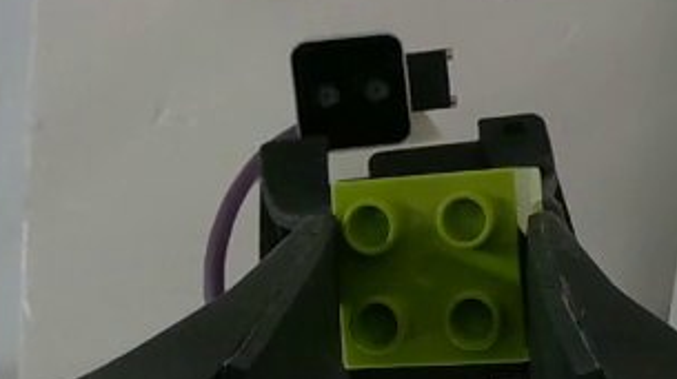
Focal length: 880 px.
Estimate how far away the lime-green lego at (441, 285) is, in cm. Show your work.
Actual span: about 3.1 cm
Edges: (436, 176), (445, 365)
Span in the image = sqrt((445 - 436)^2 + (365 - 176)^2) = 189 px
Distance from the camera = focal length * actual span / span in the image = 880 * 3.1 / 189 = 14.4 cm
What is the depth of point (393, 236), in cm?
14.3
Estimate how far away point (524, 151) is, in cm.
27.5
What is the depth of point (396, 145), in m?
0.325
